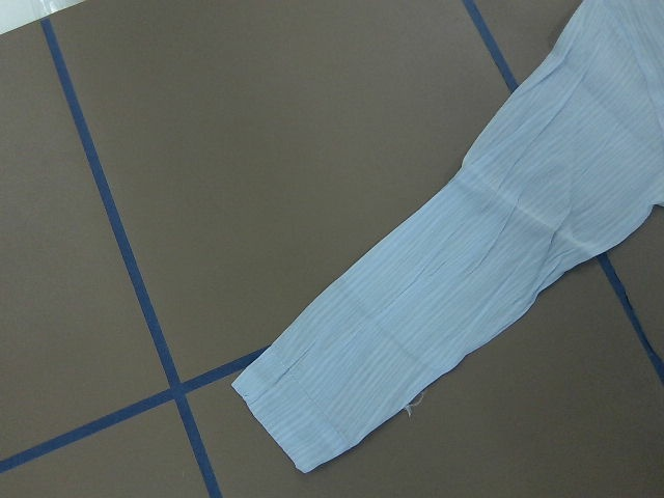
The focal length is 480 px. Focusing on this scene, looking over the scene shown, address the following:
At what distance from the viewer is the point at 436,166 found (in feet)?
1.502

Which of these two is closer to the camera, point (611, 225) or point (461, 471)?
point (461, 471)

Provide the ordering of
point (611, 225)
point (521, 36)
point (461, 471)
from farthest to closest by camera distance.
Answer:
point (521, 36) > point (611, 225) > point (461, 471)

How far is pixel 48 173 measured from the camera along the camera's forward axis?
0.462m

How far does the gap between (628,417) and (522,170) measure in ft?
0.781

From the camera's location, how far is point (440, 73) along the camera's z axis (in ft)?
1.551

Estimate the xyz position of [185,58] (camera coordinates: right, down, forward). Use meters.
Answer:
(-0.146, -0.192, 0.479)

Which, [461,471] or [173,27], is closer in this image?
[461,471]

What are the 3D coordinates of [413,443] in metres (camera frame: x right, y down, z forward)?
(0.071, 0.167, 0.421)

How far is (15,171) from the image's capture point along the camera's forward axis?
463 millimetres

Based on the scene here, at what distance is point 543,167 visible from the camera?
1.491ft

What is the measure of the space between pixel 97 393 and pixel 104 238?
14.1 centimetres

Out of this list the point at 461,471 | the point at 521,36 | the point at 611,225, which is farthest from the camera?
the point at 521,36

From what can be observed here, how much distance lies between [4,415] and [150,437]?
134 millimetres

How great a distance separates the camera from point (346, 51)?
0.478 m

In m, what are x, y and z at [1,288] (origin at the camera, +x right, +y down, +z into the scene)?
(-0.307, 0.034, 0.445)

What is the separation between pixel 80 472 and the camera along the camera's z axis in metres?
0.420

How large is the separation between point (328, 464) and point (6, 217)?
377mm

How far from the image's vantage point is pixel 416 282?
0.440 m

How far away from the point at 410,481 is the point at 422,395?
2.88 inches

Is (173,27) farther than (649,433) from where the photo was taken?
Yes

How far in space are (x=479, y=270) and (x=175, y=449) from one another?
314 millimetres

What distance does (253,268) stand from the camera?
44.5 centimetres
